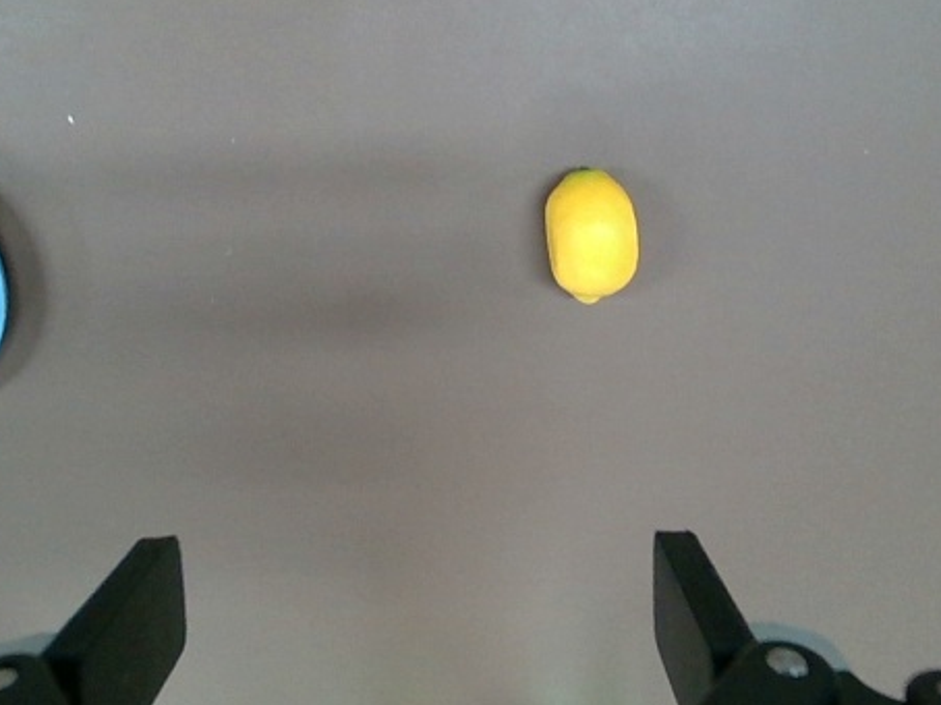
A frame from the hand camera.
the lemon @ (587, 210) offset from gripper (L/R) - right by 9 cm
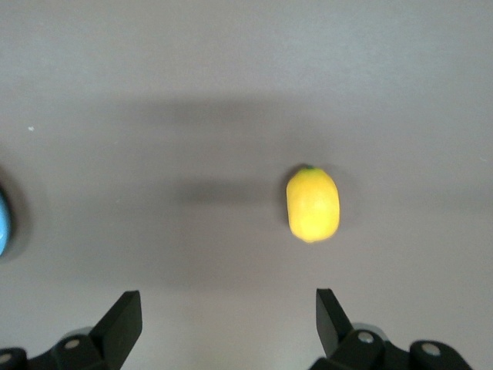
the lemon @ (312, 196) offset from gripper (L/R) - right by 8 cm
